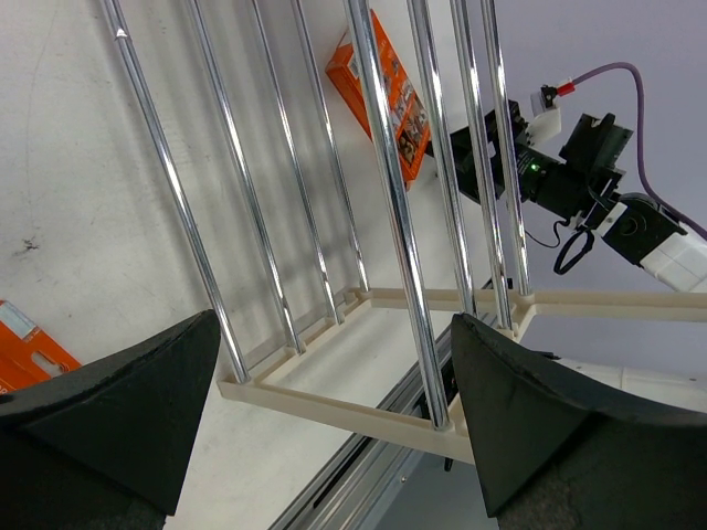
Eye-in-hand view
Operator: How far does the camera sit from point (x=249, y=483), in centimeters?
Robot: 36.2 cm
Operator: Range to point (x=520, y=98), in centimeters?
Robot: 77.1 cm
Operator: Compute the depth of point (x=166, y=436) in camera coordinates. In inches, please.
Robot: 4.2 in
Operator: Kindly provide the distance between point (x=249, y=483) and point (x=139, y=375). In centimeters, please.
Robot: 31.3 cm
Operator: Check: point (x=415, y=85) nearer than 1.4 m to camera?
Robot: Yes
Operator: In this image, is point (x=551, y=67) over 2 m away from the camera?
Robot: No
